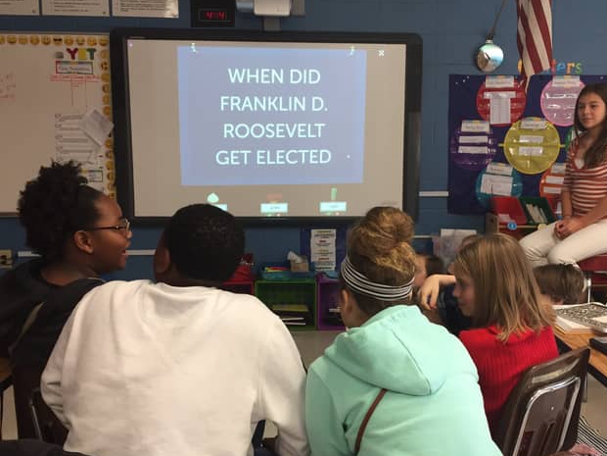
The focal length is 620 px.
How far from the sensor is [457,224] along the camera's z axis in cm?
442

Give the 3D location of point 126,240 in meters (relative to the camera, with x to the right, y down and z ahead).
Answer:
(-0.59, 0.04, 2.11)

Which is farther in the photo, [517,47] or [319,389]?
[517,47]

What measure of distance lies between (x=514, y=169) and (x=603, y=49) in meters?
1.02

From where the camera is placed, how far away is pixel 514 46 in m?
4.23

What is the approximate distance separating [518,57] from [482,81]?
0.30m

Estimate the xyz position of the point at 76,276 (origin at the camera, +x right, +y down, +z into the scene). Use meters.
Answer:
(-0.68, 0.14, 1.89)

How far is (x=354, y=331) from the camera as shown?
117 cm

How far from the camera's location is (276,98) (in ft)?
13.8

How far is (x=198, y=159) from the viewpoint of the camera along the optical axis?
4.23 m

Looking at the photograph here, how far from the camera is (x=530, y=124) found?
170 inches

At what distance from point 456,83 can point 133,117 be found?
7.20 feet

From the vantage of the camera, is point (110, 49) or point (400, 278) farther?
point (110, 49)

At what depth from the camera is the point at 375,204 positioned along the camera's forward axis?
433cm

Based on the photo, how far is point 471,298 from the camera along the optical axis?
69.9 inches

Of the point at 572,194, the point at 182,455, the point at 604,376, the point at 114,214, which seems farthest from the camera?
the point at 572,194

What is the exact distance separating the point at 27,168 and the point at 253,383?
138 inches

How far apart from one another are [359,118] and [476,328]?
2.68 m

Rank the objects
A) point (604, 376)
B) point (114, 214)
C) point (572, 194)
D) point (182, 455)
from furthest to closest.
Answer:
point (572, 194) > point (114, 214) > point (604, 376) > point (182, 455)

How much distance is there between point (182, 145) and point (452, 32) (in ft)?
6.51

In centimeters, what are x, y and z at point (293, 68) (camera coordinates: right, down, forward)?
(-7, -106, 417)

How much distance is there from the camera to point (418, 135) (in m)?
4.26

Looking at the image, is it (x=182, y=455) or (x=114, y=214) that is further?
(x=114, y=214)
